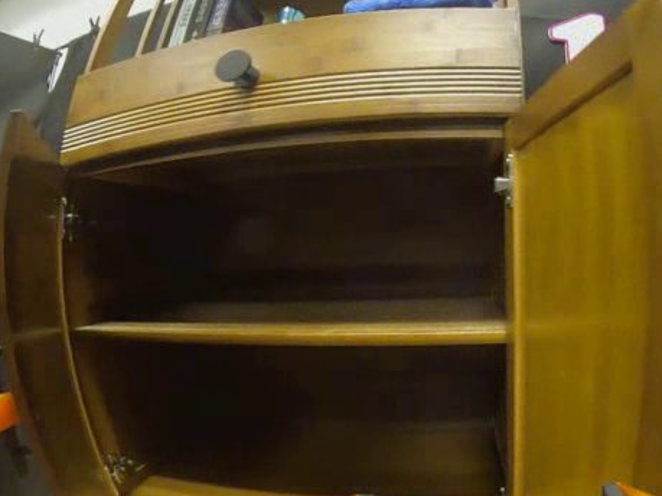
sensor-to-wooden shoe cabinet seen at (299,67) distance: 19 inches
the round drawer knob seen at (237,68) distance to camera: 17 inches
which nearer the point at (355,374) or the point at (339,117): the point at (339,117)
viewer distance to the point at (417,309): 23 inches
